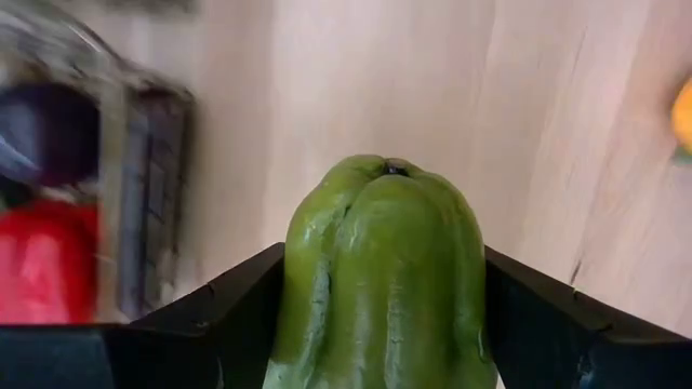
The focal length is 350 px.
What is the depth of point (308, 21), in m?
0.22
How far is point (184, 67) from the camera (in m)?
0.23
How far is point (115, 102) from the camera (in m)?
0.21
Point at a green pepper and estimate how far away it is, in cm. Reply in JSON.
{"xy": [378, 281], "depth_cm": 7.4}
